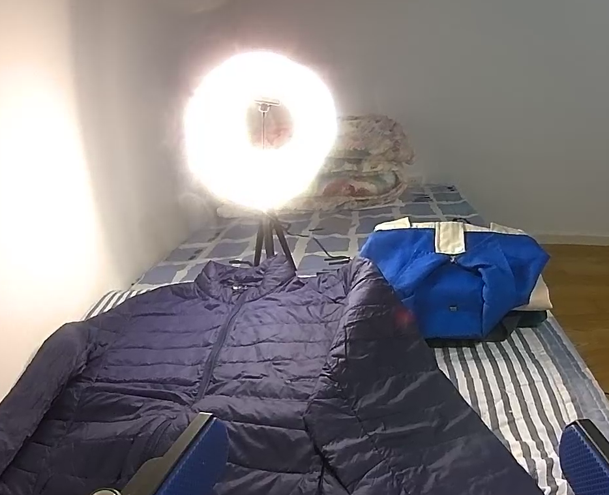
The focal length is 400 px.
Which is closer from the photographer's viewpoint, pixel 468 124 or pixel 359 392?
pixel 359 392

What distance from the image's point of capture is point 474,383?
488 millimetres

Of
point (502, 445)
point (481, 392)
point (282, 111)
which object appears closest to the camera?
point (502, 445)

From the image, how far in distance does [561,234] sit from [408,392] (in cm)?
188.9

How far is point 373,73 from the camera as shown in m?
1.803

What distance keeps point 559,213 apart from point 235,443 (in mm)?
2032

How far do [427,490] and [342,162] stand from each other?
1202 millimetres

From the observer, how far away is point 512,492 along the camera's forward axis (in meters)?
0.292

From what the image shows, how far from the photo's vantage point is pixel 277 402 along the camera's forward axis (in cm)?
47.3

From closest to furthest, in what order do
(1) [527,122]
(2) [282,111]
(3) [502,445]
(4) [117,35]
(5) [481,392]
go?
(3) [502,445] → (5) [481,392] → (2) [282,111] → (4) [117,35] → (1) [527,122]

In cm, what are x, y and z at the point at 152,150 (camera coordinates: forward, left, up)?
(139.5, 56.9, 36.0)

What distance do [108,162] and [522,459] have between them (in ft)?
3.938

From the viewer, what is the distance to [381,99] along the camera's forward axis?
6.034 ft

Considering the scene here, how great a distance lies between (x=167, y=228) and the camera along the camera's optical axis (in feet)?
4.715

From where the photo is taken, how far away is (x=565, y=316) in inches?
47.16

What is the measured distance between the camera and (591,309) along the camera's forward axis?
1.205 metres

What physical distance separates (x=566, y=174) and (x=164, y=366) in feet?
6.598

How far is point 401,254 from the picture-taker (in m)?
0.693

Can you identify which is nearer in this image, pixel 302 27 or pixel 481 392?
pixel 481 392

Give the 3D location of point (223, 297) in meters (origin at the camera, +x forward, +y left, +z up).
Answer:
(0.787, 0.161, -0.094)

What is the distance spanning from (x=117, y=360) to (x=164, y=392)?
17.4 cm

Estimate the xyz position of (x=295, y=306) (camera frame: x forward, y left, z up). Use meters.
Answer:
(0.689, 0.017, -0.101)
